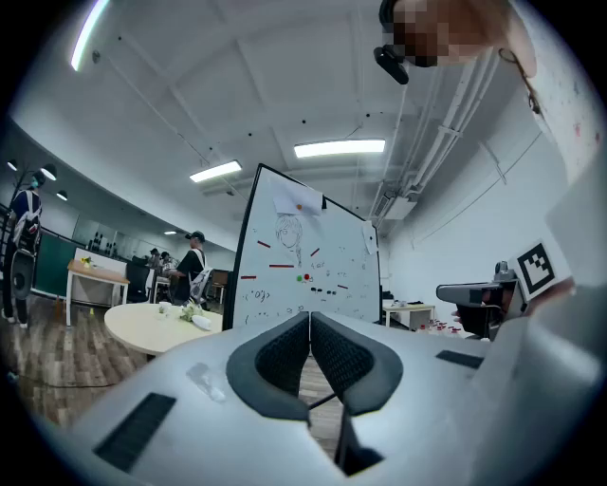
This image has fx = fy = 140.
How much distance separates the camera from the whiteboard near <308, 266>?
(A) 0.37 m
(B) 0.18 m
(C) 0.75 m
C
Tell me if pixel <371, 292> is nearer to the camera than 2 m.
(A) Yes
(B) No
A
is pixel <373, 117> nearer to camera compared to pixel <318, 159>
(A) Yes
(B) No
A
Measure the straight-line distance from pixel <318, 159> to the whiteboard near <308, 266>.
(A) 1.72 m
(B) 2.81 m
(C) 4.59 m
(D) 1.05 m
B
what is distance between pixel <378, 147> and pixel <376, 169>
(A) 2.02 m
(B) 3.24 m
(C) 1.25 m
C
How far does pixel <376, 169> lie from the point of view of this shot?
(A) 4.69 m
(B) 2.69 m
B
